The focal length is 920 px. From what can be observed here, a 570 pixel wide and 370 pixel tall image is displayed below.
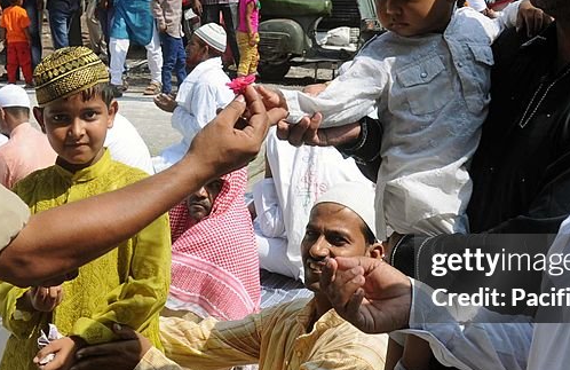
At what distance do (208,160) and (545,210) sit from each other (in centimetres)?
74

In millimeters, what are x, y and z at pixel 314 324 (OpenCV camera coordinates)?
(97, 458, 3029)

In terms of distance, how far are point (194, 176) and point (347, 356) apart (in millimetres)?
960

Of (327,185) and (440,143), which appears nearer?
(440,143)

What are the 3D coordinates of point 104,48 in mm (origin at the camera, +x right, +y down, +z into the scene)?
(-2483, -1880, 12607)

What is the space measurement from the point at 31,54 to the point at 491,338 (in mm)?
10656

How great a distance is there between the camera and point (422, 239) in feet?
6.46

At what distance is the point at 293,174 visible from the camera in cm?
538

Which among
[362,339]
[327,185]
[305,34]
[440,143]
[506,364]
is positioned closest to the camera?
[506,364]

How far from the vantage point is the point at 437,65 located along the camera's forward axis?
7.41 feet

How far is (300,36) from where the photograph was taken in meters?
12.2

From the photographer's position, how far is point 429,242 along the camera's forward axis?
1.88 m

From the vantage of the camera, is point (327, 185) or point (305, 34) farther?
point (305, 34)

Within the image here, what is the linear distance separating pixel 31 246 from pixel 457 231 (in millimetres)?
995

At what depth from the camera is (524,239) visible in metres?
1.81

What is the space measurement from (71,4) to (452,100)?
10754 millimetres

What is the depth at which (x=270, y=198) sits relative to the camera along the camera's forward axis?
18.6 ft

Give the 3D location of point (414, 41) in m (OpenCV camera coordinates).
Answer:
(0.33, -0.37, 2.33)

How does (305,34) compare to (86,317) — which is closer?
(86,317)

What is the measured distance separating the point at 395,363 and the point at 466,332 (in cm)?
74

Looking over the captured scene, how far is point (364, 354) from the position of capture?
9.13 feet

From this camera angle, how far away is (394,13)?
233 centimetres

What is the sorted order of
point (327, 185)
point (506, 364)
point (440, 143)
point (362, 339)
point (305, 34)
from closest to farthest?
1. point (506, 364)
2. point (440, 143)
3. point (362, 339)
4. point (327, 185)
5. point (305, 34)
